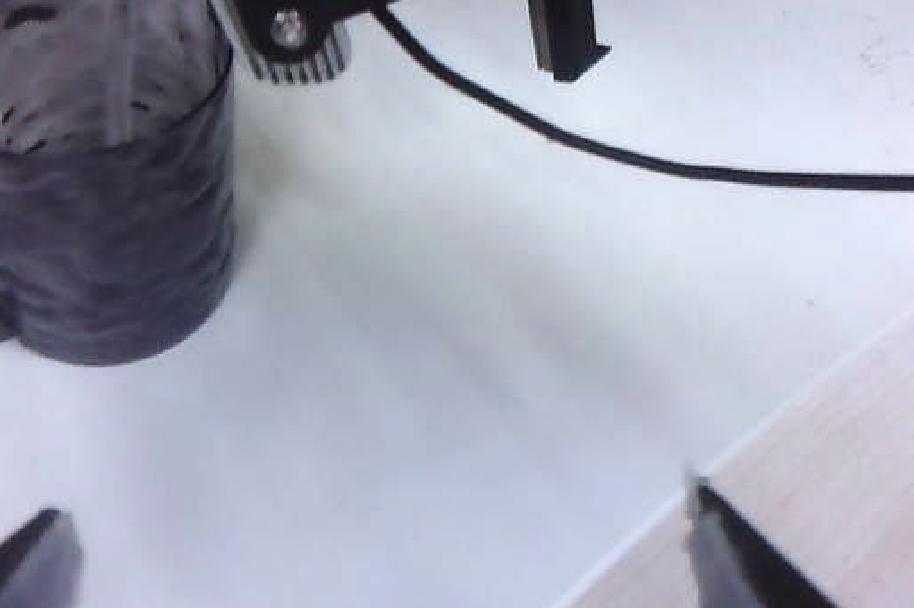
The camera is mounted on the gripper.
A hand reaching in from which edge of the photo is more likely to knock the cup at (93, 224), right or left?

left

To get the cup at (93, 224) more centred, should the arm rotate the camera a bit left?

yes

